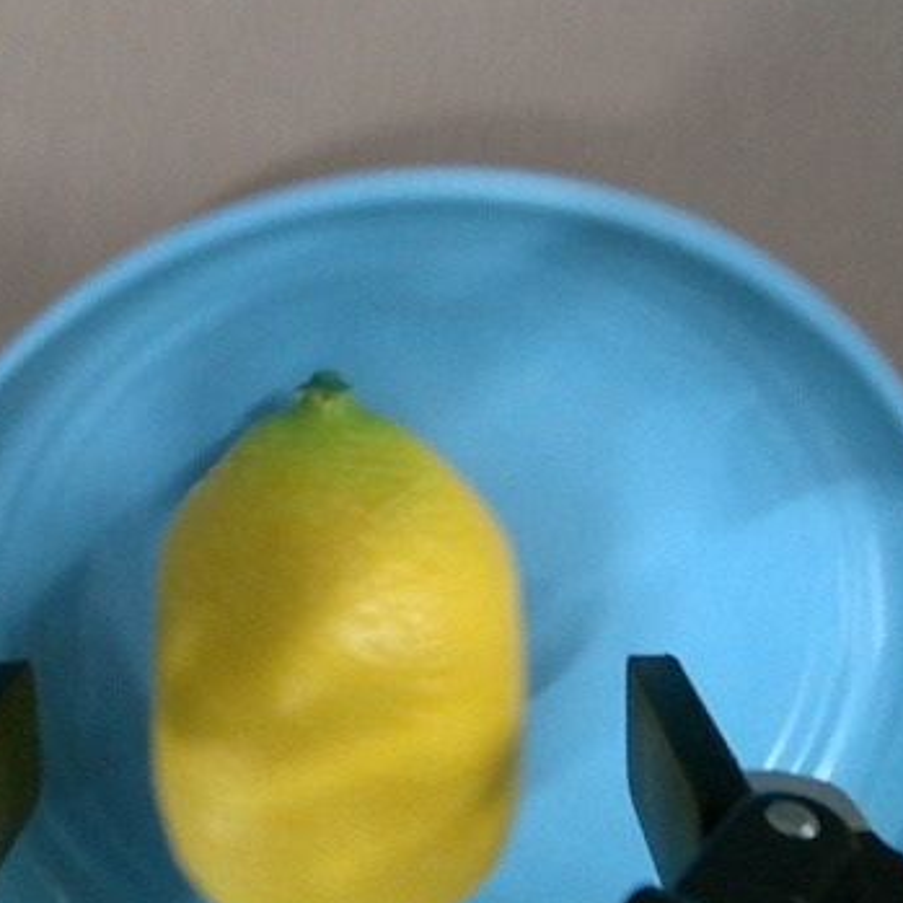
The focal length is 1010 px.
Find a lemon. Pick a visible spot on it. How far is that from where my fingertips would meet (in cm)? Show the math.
Where the fingertips would meet: at (336, 671), depth ≈ 16.4 cm
Lemon: at (340, 692), depth ≈ 14.0 cm
Ahead = object depth - fingertip depth = 14.0 - 16.4 = -2.4 cm
Right of the fingertips ≈ 0.2 cm
Down from the fingertips ≈ -0.6 cm
Distance = sqrt(ahead^2 + right^2 + down^2) = sqrt((-2.4)^2 + 0.2^2 + (-0.6)^2) = 2.5 cm
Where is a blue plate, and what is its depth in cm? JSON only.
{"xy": [715, 477], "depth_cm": 18.0}
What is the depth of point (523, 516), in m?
0.183
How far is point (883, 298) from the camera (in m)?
0.182
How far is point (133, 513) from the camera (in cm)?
17.8
